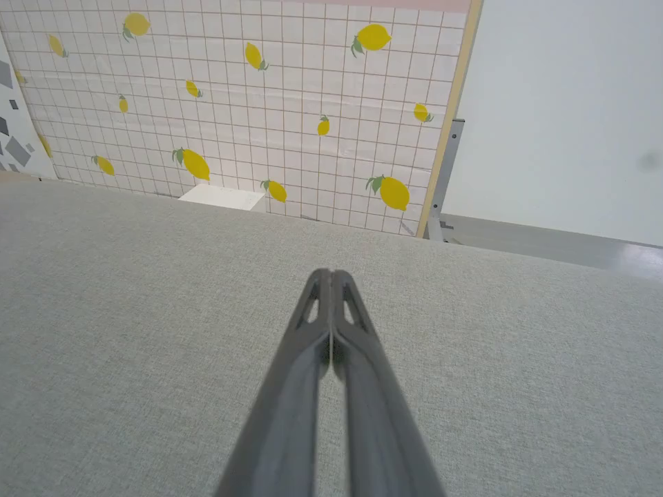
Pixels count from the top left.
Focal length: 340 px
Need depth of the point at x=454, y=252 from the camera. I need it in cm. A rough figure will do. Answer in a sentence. The distance between the lens and the point at x=454, y=252 is 42 cm.
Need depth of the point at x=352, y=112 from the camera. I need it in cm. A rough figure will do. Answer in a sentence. The distance between the lens and the point at x=352, y=112 is 83 cm.
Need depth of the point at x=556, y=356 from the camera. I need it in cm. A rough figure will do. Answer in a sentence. The distance between the lens and the point at x=556, y=356 is 29 cm.
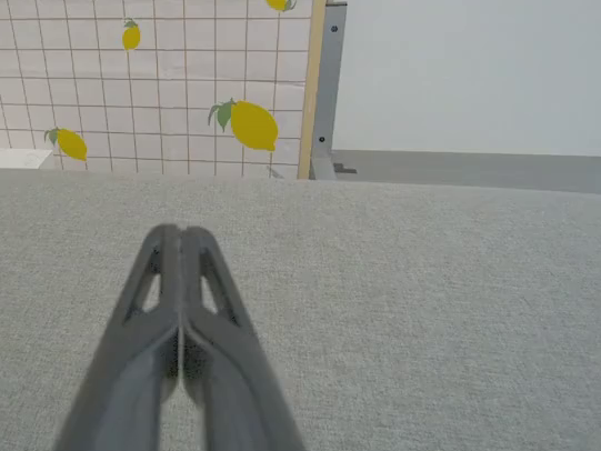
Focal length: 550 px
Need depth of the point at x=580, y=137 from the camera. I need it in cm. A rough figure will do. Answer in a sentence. The distance between the lens and the point at x=580, y=137 is 118 cm.
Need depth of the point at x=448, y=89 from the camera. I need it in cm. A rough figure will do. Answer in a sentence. The distance between the lens and the point at x=448, y=89 is 111 cm.
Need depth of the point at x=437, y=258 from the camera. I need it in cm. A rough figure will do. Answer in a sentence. The distance between the lens and the point at x=437, y=258 is 37 cm.
